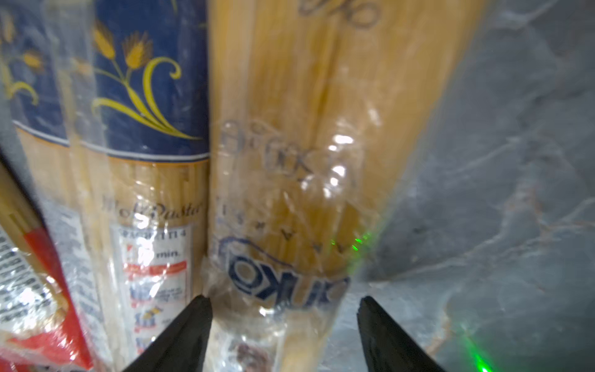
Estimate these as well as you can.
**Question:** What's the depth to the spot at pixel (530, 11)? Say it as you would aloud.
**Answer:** Sixty-two millimetres.

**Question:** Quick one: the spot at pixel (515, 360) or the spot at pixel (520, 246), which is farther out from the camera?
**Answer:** The spot at pixel (515, 360).

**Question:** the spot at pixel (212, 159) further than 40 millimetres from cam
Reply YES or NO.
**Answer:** YES.

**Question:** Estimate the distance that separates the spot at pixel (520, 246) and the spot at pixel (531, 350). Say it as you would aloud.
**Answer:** Sixty-two millimetres.

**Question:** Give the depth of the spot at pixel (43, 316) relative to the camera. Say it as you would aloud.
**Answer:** One hundred twenty-eight millimetres.

